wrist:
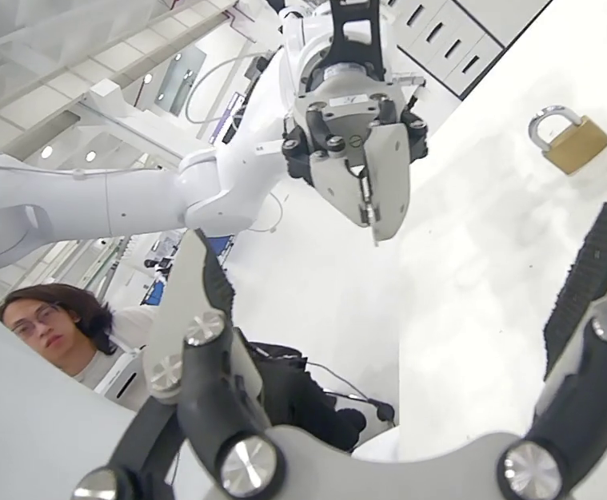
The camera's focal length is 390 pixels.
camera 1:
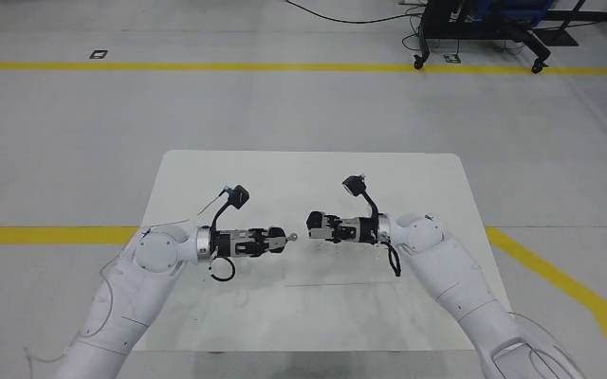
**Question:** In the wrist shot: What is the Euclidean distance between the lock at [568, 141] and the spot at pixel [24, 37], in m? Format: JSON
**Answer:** {"estimate_m": 5.24}

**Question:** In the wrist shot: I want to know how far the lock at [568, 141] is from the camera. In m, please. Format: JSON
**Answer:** {"estimate_m": 0.26}

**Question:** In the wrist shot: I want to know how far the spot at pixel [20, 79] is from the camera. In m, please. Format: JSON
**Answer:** {"estimate_m": 4.31}

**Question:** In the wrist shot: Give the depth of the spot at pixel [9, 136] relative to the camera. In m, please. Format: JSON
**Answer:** {"estimate_m": 4.07}

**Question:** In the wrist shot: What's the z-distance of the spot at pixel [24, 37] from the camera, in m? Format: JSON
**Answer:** {"estimate_m": 3.98}

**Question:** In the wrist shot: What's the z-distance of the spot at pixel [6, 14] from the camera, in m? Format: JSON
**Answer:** {"estimate_m": 3.64}

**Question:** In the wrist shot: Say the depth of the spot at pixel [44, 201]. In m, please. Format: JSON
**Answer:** {"estimate_m": 0.50}

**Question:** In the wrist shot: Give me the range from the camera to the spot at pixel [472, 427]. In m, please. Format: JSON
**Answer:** {"estimate_m": 0.27}

